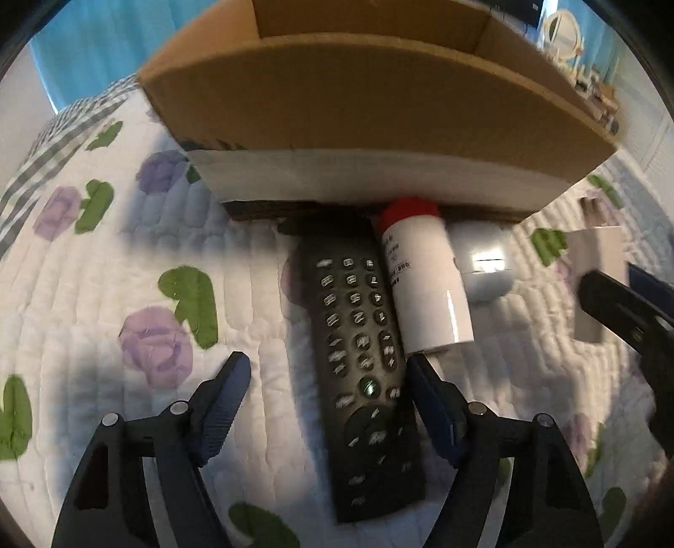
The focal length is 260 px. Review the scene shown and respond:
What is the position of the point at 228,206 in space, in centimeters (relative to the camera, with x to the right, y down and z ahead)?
(-5.3, -4.4, 12.9)

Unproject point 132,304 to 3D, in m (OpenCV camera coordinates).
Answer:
(-0.101, 0.009, 0.107)

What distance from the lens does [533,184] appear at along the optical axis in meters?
0.10

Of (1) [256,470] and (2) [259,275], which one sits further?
(2) [259,275]

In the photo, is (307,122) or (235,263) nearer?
(307,122)

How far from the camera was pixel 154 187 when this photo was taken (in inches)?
5.27

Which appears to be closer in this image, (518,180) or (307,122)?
(307,122)

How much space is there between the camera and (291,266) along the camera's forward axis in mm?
136

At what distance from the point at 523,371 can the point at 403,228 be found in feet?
0.35

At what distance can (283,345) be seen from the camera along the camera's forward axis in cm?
12.0

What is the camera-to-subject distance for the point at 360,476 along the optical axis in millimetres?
83

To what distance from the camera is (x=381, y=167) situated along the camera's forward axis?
9.6cm

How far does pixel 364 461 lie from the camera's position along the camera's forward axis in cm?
8.6

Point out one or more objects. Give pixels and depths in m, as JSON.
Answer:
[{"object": "red cap", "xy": [410, 209], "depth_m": 0.119}, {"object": "white rounded case", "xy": [485, 265], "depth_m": 0.120}, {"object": "box", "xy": [379, 105], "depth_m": 0.066}, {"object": "black remote", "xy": [362, 361], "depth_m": 0.103}]

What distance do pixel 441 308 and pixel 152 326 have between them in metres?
0.14

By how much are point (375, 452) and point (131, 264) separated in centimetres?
15.2

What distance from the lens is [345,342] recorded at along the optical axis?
0.11 meters

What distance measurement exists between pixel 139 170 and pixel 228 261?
4.16 inches
